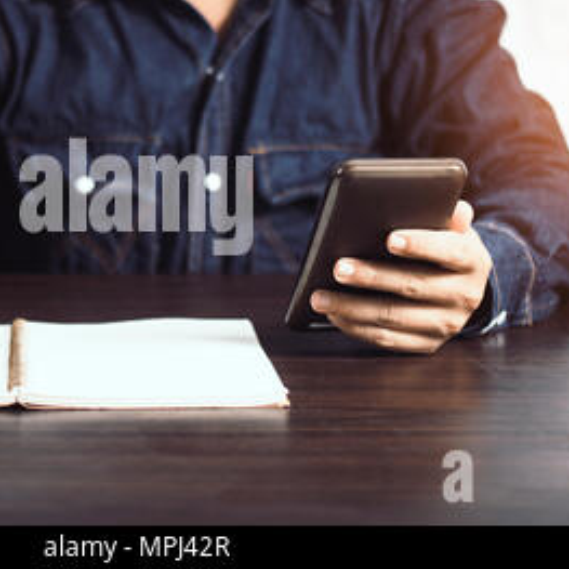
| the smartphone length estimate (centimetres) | 13.2 |
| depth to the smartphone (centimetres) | 98.9 |
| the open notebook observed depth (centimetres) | 98.1 |
